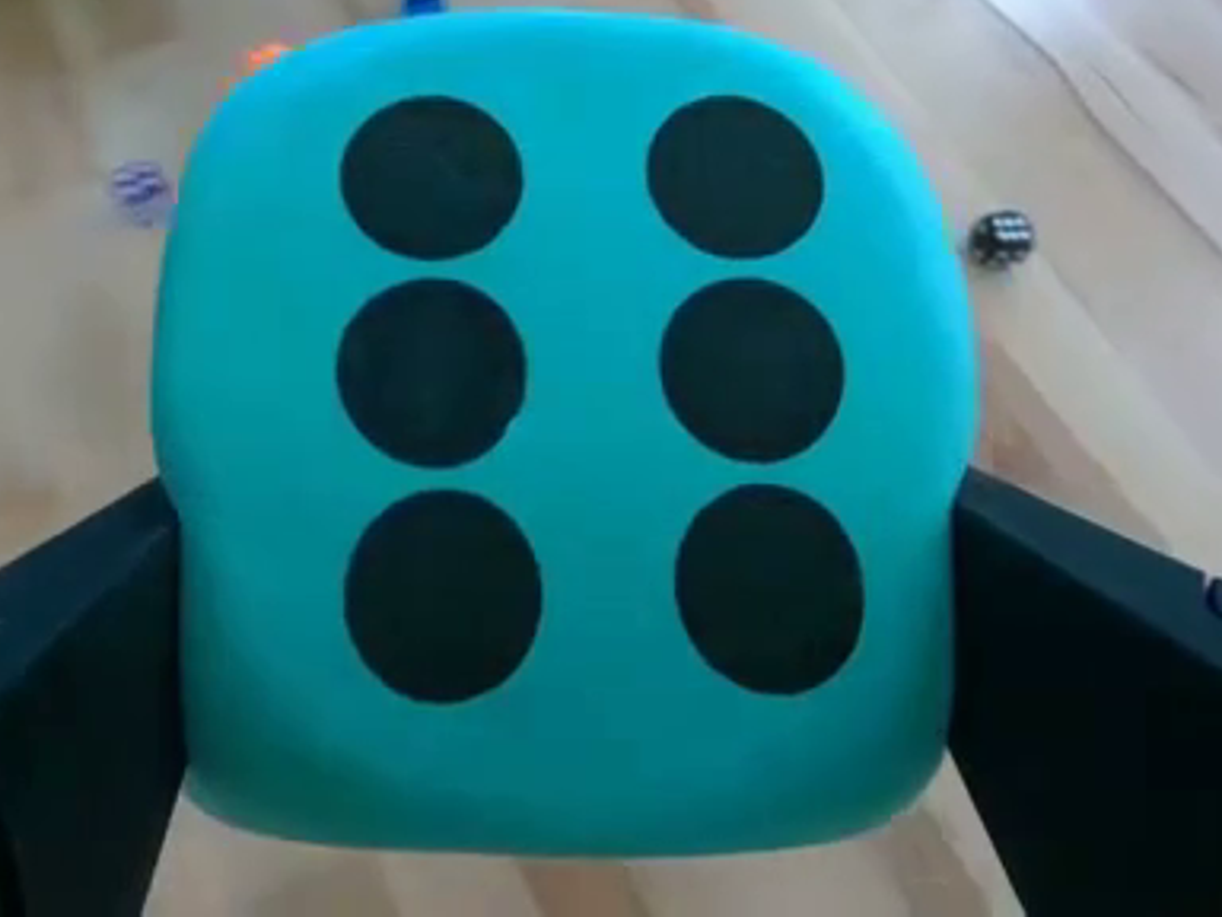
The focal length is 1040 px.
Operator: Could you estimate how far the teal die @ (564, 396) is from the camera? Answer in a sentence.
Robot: Looking through the camera, the teal die @ (564, 396) is about 9.1 cm away.
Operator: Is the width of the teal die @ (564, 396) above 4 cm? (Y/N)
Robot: Y
